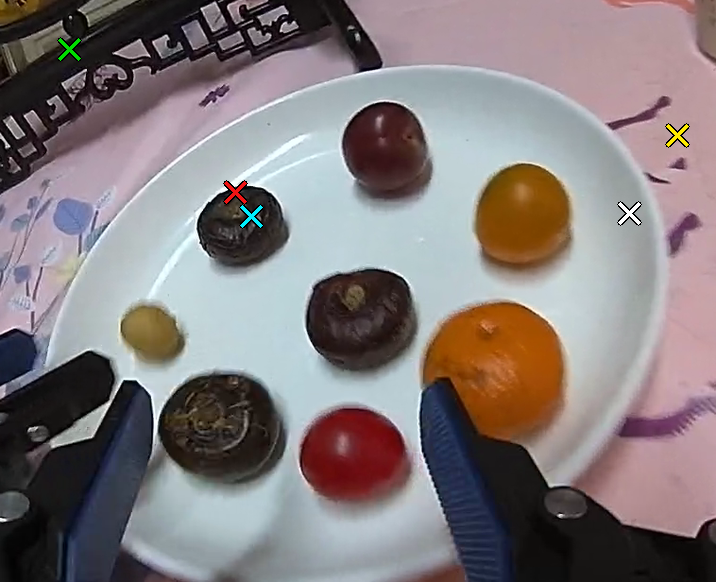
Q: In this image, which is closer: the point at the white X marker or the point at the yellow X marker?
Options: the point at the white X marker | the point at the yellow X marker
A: the point at the white X marker
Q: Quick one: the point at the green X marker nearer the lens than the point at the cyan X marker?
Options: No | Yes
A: No
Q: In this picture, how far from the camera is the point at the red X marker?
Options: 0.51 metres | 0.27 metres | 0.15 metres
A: 0.27 metres
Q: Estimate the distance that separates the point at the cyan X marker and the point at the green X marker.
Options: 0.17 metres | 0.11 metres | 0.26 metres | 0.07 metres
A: 0.26 metres
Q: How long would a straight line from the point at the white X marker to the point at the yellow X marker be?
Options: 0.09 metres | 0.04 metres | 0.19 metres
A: 0.09 metres
